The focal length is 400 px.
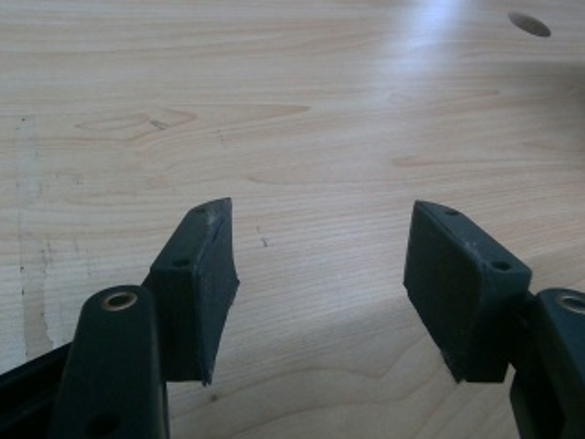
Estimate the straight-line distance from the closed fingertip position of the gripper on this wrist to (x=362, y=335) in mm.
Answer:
73

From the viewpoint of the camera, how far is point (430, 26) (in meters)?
0.363

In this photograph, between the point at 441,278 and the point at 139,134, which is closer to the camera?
the point at 441,278

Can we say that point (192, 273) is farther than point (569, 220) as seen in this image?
No

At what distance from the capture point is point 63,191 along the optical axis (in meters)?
0.174

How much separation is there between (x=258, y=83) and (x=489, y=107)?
0.584 feet

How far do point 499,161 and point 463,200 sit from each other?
55 millimetres

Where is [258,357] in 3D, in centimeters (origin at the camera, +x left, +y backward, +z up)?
(1.3, -15.2, -5.3)

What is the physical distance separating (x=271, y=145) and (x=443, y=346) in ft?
0.517

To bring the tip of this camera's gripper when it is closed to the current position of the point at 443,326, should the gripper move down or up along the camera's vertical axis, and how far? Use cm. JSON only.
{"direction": "down", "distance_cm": 1.7}

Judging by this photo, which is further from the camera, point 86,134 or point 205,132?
point 205,132

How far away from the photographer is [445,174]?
243mm

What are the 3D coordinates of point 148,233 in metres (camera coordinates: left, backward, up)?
(0.063, -0.172, -0.006)

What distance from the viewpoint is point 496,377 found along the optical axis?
81mm

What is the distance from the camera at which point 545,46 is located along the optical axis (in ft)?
1.306

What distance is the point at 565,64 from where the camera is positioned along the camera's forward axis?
384 millimetres

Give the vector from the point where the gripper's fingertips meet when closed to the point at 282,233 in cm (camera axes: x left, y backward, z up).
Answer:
(1.3, -7.6, 0.0)

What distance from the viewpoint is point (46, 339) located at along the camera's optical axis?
0.138 m

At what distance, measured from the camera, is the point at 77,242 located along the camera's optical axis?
0.531ft

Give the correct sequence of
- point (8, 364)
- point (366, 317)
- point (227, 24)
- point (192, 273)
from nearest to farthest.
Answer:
point (192, 273), point (8, 364), point (366, 317), point (227, 24)

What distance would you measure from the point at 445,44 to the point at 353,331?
29.1cm

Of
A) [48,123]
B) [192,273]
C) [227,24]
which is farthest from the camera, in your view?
[227,24]

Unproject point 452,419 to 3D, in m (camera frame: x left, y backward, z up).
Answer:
(-0.063, -0.156, -0.079)

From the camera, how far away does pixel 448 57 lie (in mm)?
336

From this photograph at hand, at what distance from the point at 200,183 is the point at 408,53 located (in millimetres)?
223

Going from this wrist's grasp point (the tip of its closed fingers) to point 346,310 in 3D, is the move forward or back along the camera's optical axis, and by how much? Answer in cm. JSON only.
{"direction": "forward", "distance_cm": 6.0}

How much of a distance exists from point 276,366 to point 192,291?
8.8 cm
